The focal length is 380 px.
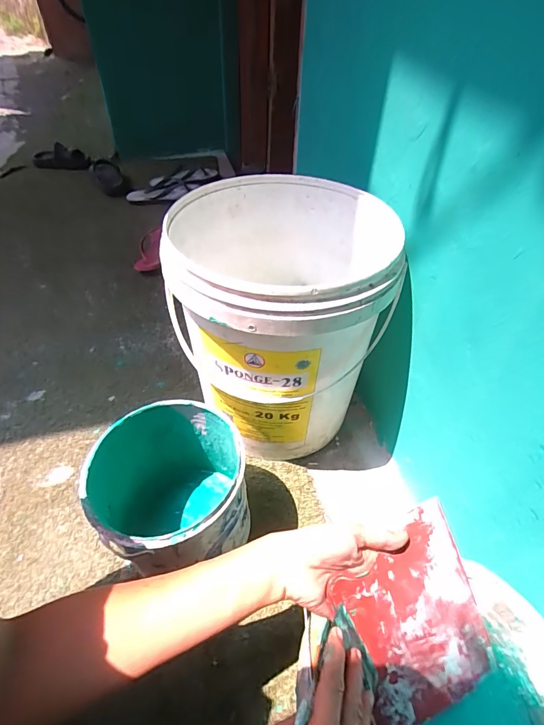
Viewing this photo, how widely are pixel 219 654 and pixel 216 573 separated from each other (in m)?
0.241

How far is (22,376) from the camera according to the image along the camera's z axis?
0.801 m

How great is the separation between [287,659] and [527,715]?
254 mm

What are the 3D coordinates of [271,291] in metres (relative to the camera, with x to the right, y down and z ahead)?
(0.000, -0.072, 0.379)

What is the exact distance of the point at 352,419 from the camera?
73.3 centimetres

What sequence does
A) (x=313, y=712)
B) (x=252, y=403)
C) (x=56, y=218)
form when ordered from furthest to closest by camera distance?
1. (x=56, y=218)
2. (x=252, y=403)
3. (x=313, y=712)

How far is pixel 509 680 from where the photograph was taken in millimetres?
375

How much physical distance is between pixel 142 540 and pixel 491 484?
0.377m

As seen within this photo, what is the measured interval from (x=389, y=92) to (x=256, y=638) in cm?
73.0

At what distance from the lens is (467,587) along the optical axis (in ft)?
1.256

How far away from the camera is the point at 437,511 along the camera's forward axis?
389mm

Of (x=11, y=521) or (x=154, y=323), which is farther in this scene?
(x=154, y=323)

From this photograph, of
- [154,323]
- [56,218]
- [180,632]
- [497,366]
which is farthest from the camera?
[56,218]

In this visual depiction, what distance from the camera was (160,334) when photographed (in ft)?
2.857

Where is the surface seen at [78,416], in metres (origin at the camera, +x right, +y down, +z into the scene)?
(-0.362, 0.100, 0.724)

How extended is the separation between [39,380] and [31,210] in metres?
0.878

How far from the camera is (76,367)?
0.820 meters

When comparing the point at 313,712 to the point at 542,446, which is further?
the point at 542,446

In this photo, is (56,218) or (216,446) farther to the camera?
(56,218)

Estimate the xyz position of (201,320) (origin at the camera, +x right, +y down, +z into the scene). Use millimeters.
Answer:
(-86, -52, 465)

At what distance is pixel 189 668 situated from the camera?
0.484 meters

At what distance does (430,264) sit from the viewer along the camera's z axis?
45.4cm

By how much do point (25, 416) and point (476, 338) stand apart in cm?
76.7
